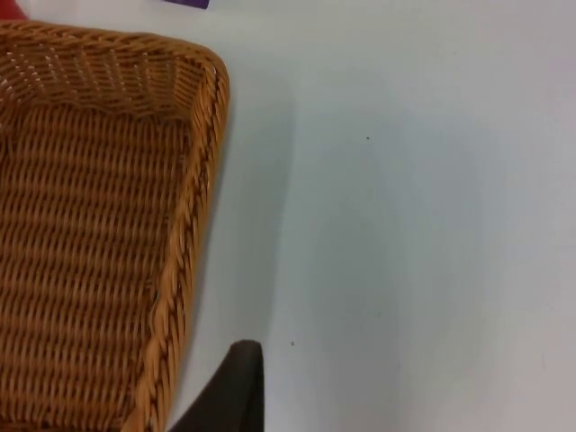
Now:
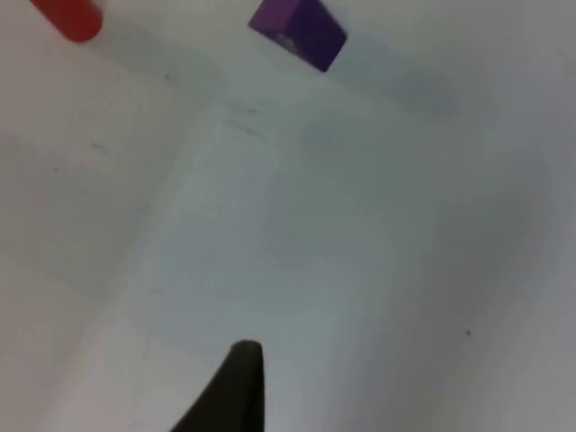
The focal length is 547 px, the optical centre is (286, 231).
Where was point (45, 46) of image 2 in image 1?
out of view
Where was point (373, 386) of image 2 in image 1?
[318, 199]
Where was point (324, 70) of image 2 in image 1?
[205, 8]
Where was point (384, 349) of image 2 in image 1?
[318, 172]
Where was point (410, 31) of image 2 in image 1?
out of view
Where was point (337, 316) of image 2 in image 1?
[274, 162]
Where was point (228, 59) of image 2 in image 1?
[133, 23]
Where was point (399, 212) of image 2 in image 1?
[294, 81]
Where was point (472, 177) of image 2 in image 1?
[338, 43]
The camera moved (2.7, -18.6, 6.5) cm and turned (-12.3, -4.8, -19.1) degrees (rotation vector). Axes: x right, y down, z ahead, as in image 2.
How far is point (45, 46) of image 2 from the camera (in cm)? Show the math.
Same point in image 1: out of view, so can't triangulate
Depth by eye ≈ 36.5 cm
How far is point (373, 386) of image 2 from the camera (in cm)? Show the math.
Same point in image 1: (318, 199)
Lens distortion: small
With the camera's turn undone = (318, 199) rotated by (12.3, 4.8, 19.1) degrees = (395, 100)
Disparity in y = 100 - 386 = -286 px
Pixels from centre = 100 - 231 = -131 px
Depth = (focal length × move down - pixels from centre × move ahead) / disparity = (547 × (-18.6) - (-131) × 6.5) / (-286) = (-10174.2 - (-851.5)) / (-286) = -9322.7 / (-286) = 32.6 cm
